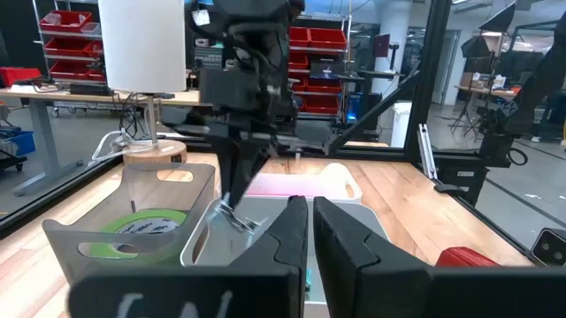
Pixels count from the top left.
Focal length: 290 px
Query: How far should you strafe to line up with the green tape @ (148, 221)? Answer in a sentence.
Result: The sideways correction needed to align the end effector with the green tape @ (148, 221) is 19.9 centimeters to the left.
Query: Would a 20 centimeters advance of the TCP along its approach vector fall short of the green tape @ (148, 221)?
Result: yes
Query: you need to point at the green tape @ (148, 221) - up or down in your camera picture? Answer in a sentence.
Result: In image space, the end effector points at the green tape @ (148, 221) after moving down.
